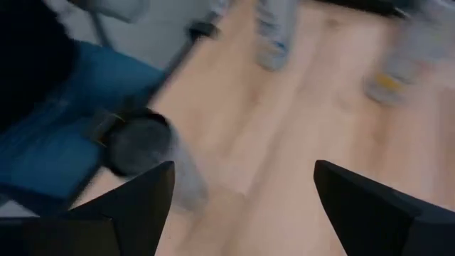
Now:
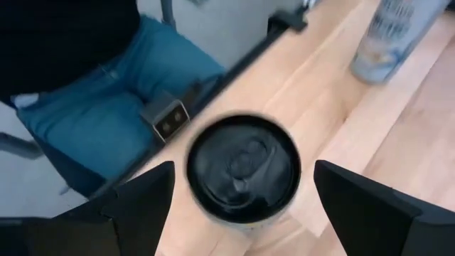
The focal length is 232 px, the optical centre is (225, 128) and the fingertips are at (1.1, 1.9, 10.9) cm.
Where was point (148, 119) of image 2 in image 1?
[90, 135]
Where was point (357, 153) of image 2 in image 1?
[267, 126]
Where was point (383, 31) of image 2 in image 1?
[264, 30]
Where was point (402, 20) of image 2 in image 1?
[272, 20]
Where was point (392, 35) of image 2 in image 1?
[271, 32]
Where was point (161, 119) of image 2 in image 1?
[104, 133]
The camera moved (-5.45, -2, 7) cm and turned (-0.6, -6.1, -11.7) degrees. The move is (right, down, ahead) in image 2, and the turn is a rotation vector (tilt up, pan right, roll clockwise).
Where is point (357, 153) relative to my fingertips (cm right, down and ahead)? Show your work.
Match in image 1: (267, 126)
Lens distortion: small
Without the rotation = (267, 126) rotated by (0.6, 6.1, 11.7) degrees = (293, 135)
Disparity in x = 293 − 357 = -64 px
Pixels from centre = 293 − 225 = 68 px
Depth = (focal length × move right − pixels from centre × move ahead) ÷ disparity = (232 × (-5.45) − 68 × 7) ÷ (-64) = (-1264.4 − 476) ÷ (-64) = -1740.4 ÷ (-64) = 27.2 cm
Right of the camera = (x − centre x) × depth ÷ focal length = (357 − 225) × 27.2 ÷ 232 = 15.5 cm
Down from the camera = (y − centre y) × depth ÷ focal length = (153 − 128) × 27.2 ÷ 232 = 2.9 cm
From the fingertips = (right, down, depth) − fingertips = (15.5, 2.9, 27.2) − (1.1, 1.9, 10.9) = (14.4, 1.0, 16.3) cm
Would closing now pinch that exact spot? no
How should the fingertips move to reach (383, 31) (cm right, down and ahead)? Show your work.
Match in image 1: (264, 30)
Lens distortion: small
Without the rotation = (264, 30) rotated by (0.6, 6.1, 11.7) degrees = (310, 37)
Disparity in x = 310 − 383 = -73 px
Pixels from centre = 310 − 225 = 85 px
Depth = (focal length × move right − pixels from centre × move ahead) ÷ disparity = (232 × (-5.45) − 85 × 7) ÷ (-73) = (-1264.4 − 595) ÷ (-73) = -1859.4 ÷ (-73) = 25.5 cm
Right of the camera ≈ 17.6 cm
Down from the camera ≈ -10.8 cm
From the fingertips = (right, down, depth) − fingertips = (17.6, -10.8, 25.5) − (1.1, 1.9, 10.9) = (16.5, -12.7, 14.6) cm
Would closing now pinch that exact spot? no
